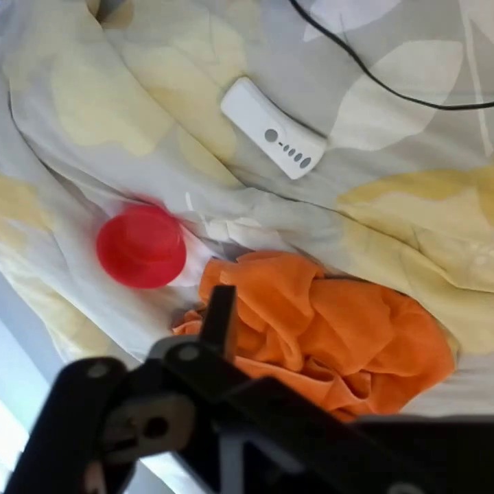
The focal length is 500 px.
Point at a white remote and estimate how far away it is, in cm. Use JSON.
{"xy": [290, 143], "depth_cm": 57.7}
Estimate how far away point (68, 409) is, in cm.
9.5
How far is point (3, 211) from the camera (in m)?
0.65
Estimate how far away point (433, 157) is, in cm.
56.1
